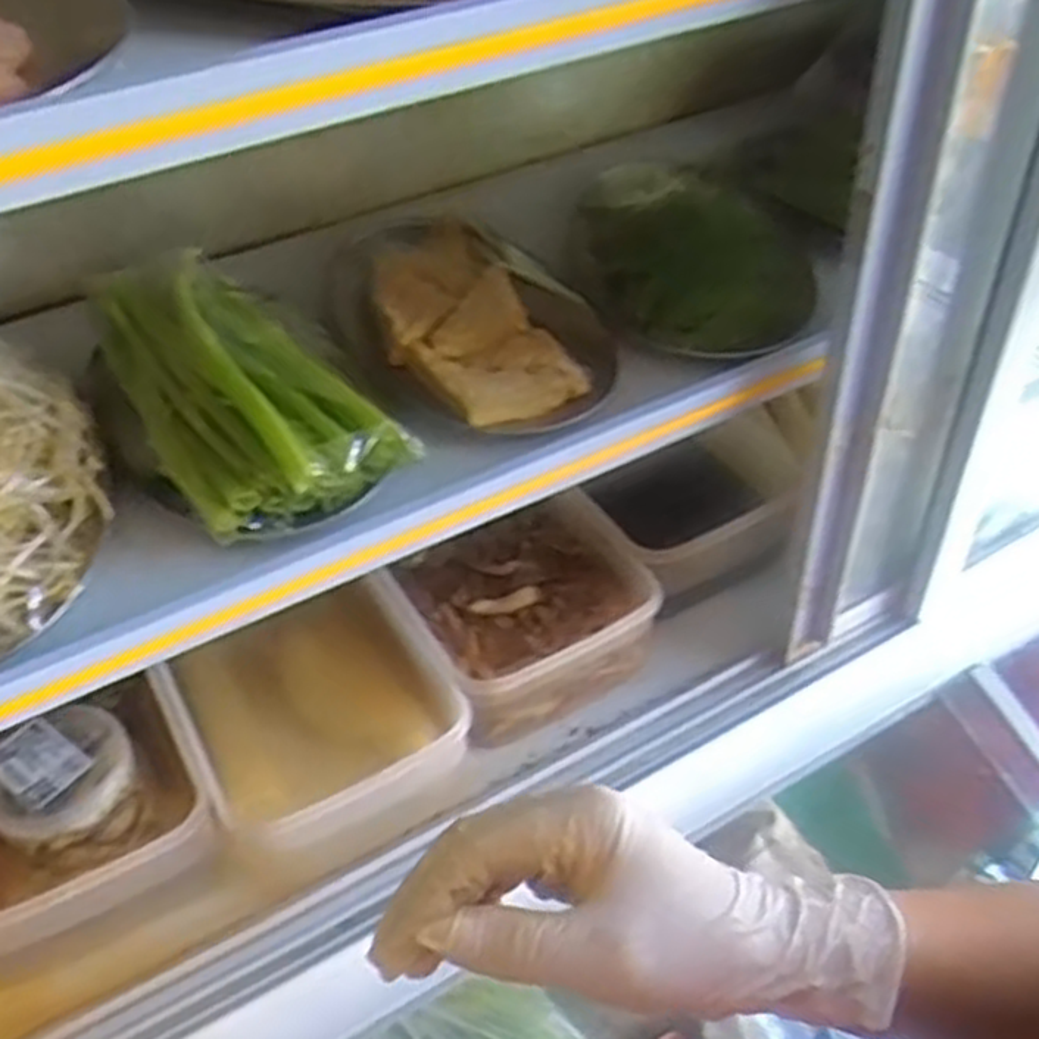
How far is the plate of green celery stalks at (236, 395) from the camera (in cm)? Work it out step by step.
Edge pixels: (91, 285), (340, 510)
Real size ≈ 19.7 cm
Size in the image = √((340 - 91)² + (510 - 285)²) = 336 px
Focal length ≈ 1030 px
Distance from the camera = focal length · real size / size in the image = 1030 · 19.7 / 336 = 60.4 cm
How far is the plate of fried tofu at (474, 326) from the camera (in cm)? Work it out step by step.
Edge pixels: (352, 245), (596, 408)
Real size ≈ 19.4 cm
Size in the image = √((596 - 352)² + (408 - 245)²) = 293 px
Distance from the camera = focal length · real size / size in the image = 1030 · 19.4 / 293 = 68.2 cm
